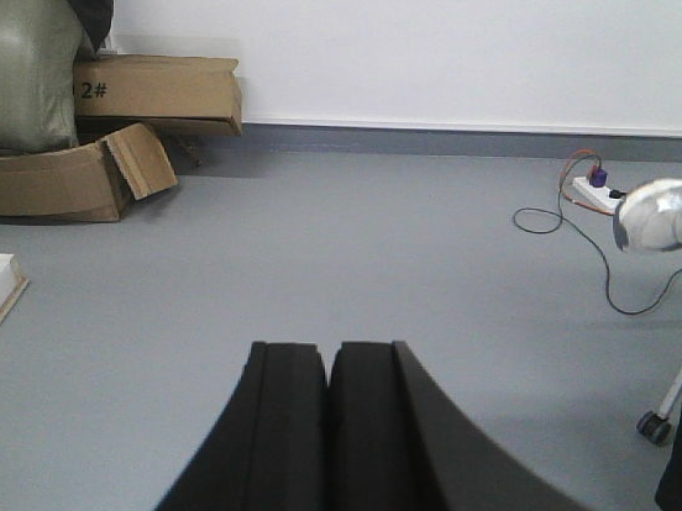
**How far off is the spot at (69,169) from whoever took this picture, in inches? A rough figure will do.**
around 69in

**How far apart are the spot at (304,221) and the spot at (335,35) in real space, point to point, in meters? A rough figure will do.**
around 0.69m

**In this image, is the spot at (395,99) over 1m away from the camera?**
yes

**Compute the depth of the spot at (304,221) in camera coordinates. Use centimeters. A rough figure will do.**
around 195cm

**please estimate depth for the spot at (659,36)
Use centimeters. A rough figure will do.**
around 208cm

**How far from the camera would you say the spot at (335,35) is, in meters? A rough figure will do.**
around 2.11m

